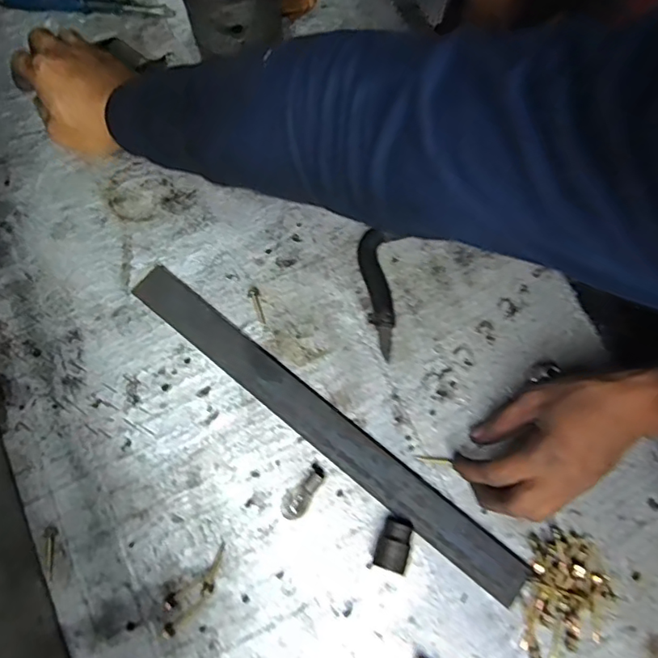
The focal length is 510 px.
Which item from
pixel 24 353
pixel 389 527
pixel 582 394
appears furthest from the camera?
pixel 24 353

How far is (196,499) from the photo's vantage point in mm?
457

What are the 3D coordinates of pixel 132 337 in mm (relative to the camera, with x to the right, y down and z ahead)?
(-190, 8, 494)

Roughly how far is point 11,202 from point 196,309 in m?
0.237

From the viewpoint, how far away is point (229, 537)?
0.449 meters

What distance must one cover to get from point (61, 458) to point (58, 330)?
0.402 feet

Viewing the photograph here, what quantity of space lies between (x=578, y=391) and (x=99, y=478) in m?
0.413

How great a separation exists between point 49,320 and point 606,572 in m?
0.561

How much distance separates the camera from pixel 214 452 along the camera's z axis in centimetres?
46.8

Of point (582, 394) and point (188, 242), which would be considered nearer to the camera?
point (582, 394)

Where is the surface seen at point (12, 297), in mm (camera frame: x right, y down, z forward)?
(-312, -32, 504)

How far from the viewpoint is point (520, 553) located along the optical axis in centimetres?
44.4

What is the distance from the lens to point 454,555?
43.7 centimetres

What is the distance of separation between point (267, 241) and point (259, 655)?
0.375 m

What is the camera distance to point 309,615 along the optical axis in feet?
1.423

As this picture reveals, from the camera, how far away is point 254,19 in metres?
0.469

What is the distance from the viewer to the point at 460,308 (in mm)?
506

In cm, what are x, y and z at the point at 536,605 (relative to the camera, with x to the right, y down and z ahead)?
(17.5, 23.3, 43.1)

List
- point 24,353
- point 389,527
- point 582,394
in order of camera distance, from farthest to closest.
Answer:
point 24,353
point 389,527
point 582,394

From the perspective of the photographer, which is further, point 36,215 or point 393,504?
point 36,215

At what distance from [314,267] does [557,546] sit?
1.104ft

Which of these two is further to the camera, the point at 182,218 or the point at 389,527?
the point at 182,218

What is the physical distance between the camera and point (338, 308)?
50.4 centimetres
